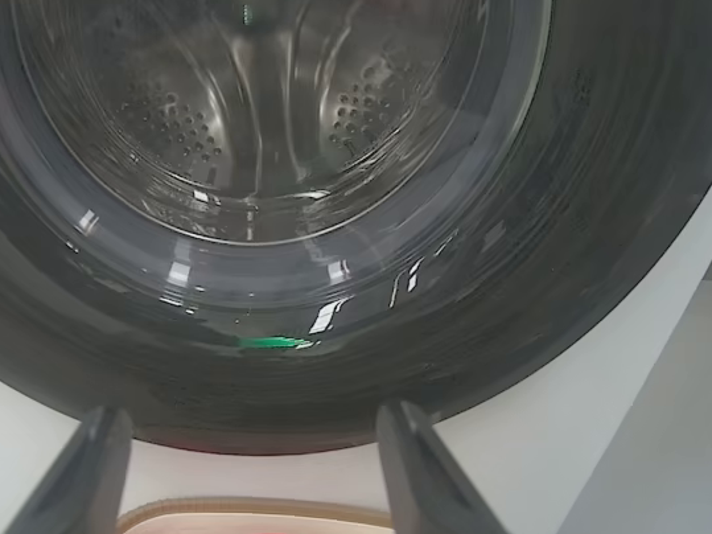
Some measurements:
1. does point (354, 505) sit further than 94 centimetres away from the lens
nope
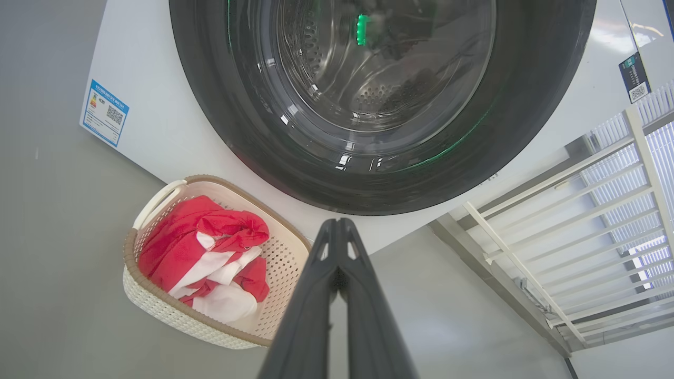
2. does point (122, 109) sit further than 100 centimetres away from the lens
nope
